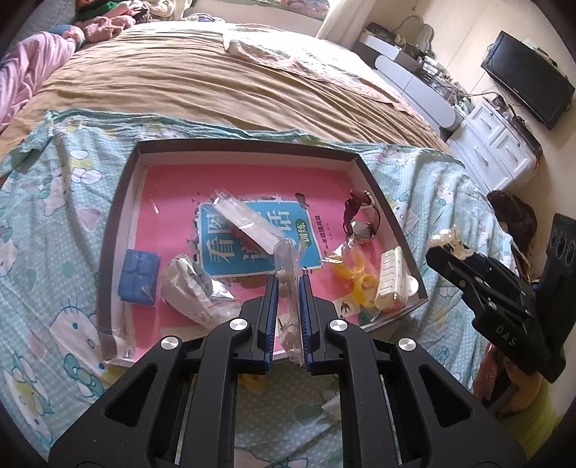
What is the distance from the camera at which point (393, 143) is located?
455 mm

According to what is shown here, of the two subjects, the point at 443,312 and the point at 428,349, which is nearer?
the point at 428,349

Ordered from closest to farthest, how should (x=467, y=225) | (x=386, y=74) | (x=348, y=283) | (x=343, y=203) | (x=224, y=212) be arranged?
(x=224, y=212)
(x=348, y=283)
(x=343, y=203)
(x=467, y=225)
(x=386, y=74)

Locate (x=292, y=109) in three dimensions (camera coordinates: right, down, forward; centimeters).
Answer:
(1.0, -24.6, 39.1)

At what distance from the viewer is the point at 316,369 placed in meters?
0.066

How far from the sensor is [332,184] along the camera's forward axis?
0.298 m

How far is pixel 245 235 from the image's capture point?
0.644 feet

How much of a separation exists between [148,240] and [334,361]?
192mm

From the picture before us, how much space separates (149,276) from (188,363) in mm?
111

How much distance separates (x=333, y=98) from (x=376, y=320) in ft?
1.688

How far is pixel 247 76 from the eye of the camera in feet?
1.403

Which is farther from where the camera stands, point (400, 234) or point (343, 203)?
point (343, 203)

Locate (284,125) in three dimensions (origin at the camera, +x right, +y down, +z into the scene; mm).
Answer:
(-6, -189, 353)

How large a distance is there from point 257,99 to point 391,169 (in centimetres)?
29.1

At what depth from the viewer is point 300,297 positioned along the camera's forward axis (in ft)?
0.342

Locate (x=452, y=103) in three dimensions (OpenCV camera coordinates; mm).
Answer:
(1356, -1067, 1208)

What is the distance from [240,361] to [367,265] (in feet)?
0.626

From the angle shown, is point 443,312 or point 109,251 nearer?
point 109,251

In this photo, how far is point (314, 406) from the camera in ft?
0.497

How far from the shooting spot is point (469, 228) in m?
0.368

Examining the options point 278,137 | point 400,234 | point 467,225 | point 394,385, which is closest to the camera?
point 394,385

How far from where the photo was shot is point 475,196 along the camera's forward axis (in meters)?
0.488

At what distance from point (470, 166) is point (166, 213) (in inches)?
62.62
